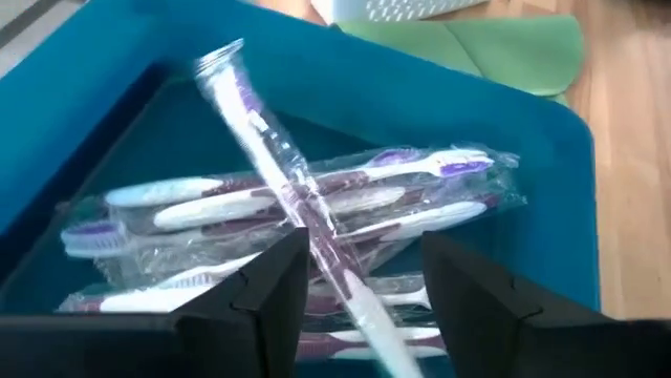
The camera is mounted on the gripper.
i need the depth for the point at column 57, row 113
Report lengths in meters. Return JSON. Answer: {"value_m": 0.165}
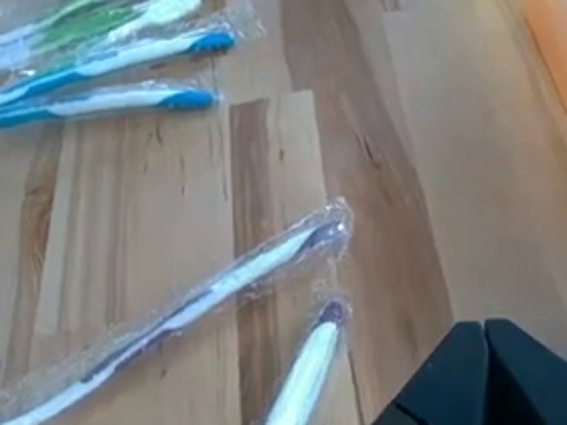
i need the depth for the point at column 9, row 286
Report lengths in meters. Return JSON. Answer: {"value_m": 0.320}
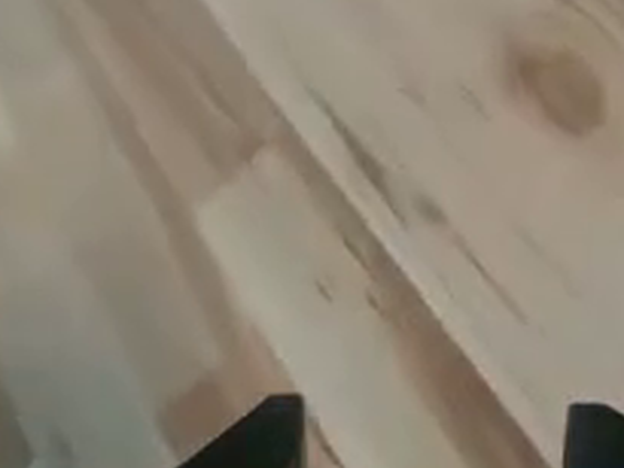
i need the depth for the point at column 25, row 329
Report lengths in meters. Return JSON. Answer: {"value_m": 0.340}
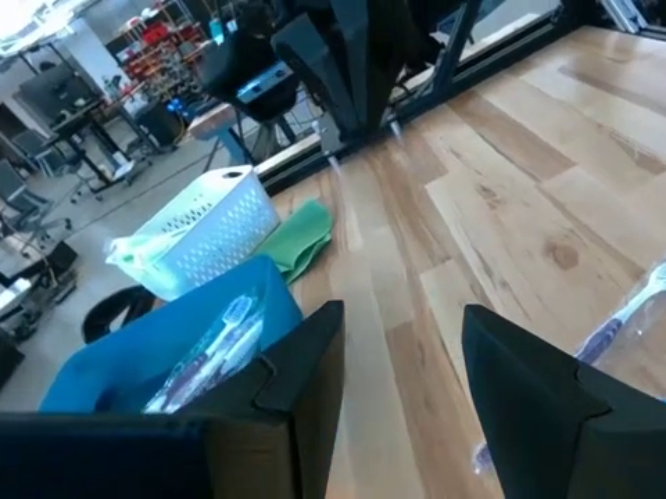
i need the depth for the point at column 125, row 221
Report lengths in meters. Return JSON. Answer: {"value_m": 4.645}
